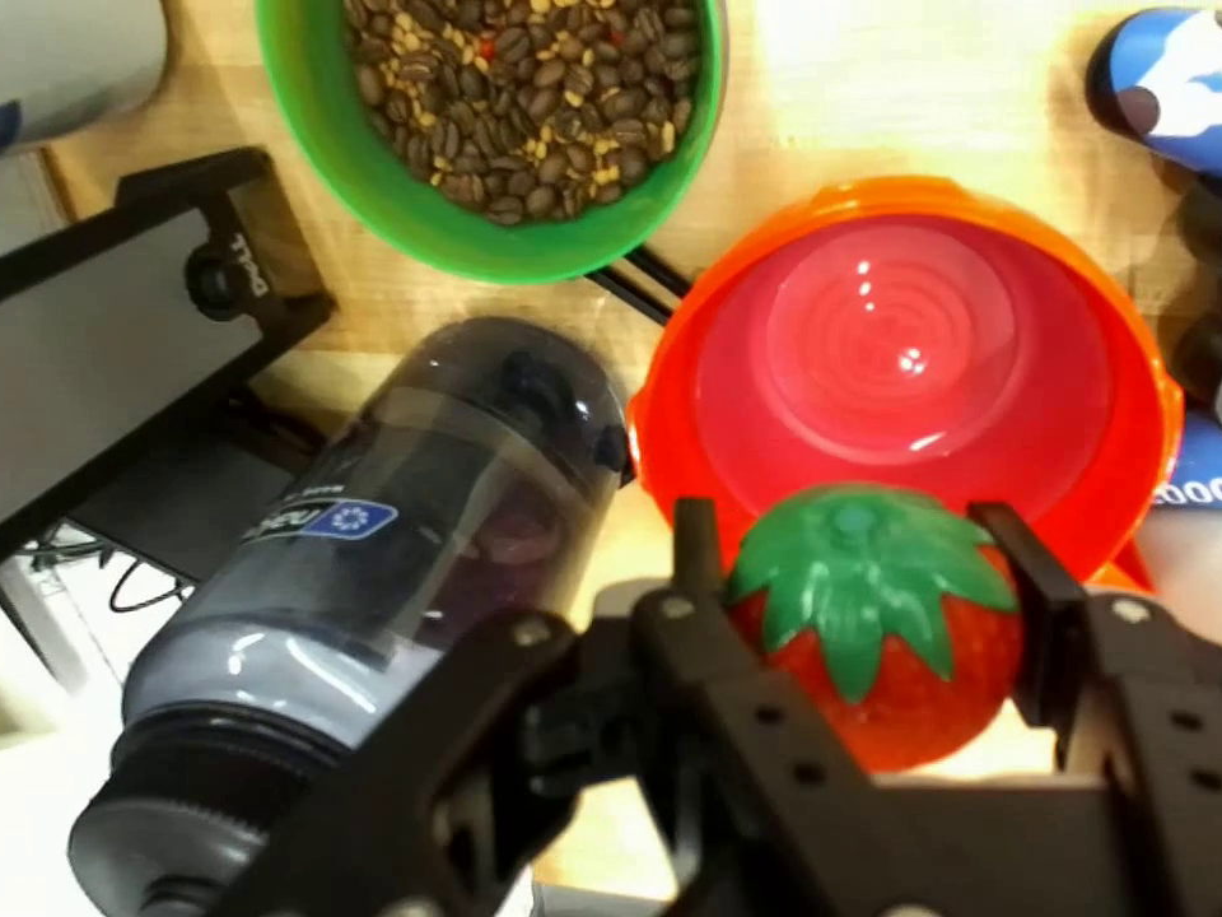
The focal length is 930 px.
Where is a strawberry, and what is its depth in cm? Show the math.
Location: (872, 600)
Opposite edges: (786, 499), (990, 721)
Size in the image = sqrt((990 - 786)**2 + (721 - 499)**2) = 301 px
Physical size ~ 4.4 cm
Depth = focal length * physical size / size in the image = 930 * 4.4 / 301 = 13.6 cm
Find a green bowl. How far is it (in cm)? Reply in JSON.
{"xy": [544, 252], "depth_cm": 27.0}
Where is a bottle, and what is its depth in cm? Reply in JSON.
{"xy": [430, 530], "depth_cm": 24.0}
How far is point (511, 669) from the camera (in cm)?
10.8
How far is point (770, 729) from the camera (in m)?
0.092
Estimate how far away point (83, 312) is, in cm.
25.6
